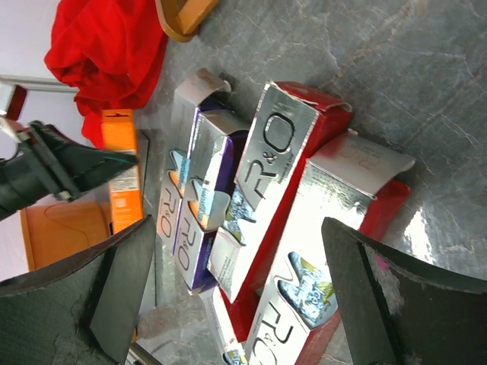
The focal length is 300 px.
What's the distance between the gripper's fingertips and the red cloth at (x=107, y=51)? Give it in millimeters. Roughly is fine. 401 millimeters
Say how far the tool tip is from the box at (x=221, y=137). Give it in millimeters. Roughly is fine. 113 millimeters
